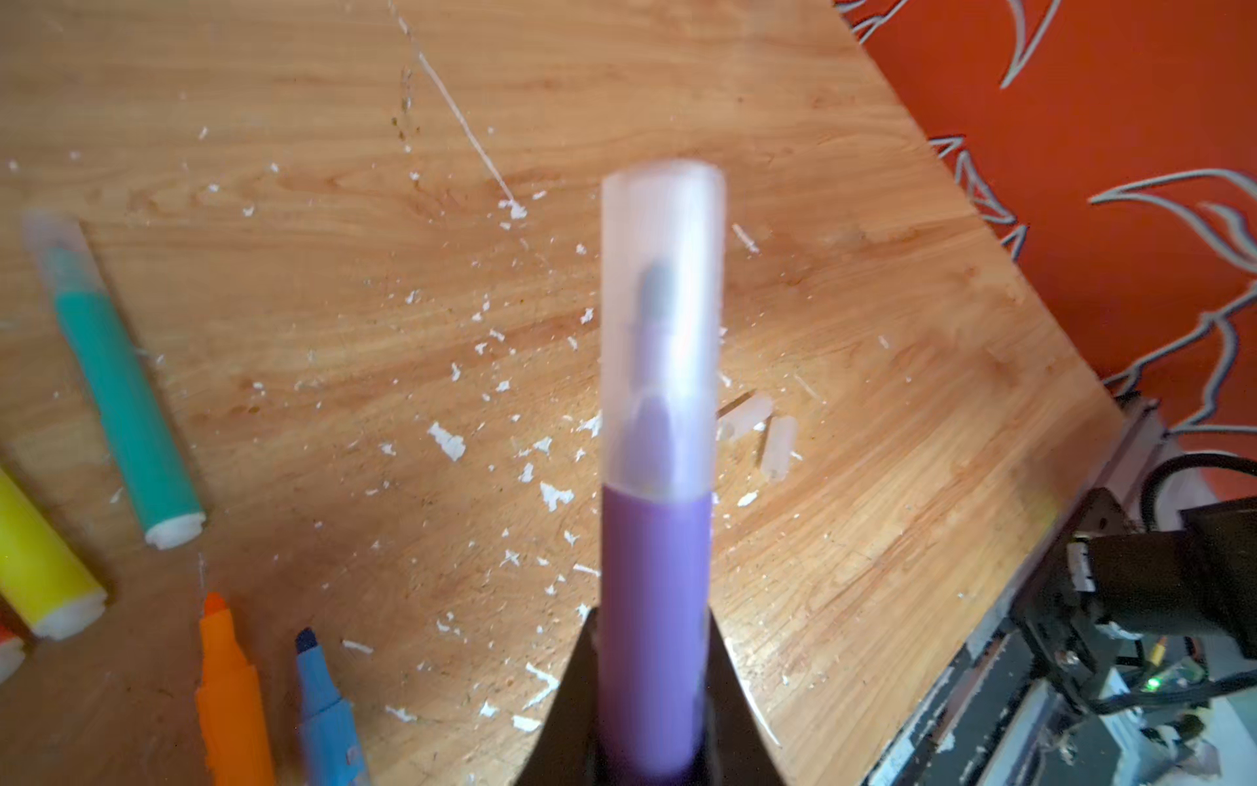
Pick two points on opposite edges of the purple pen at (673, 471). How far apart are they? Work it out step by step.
Real size ≈ 1.4 cm
Edges: (602, 471), (714, 472)
Apparent size = √((714 - 602)² + (472 - 471)²) = 112 px
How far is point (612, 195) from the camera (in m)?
0.052
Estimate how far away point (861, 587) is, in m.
0.267
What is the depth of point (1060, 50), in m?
0.494
